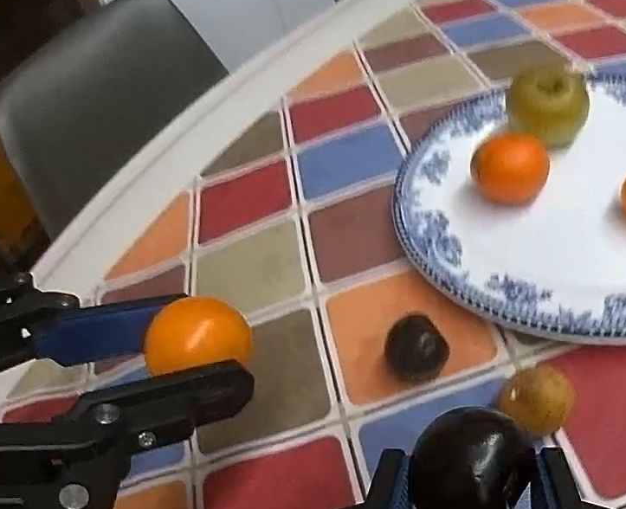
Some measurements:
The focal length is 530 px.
distance from the dark plum @ (470, 483) to the surface at (567, 406) (centimetres) = 8.6
depth to the dark plum @ (470, 483) (centimetres) = 9.8
the surface at (444, 466) distance from viewpoint (centimetres) = 10.2
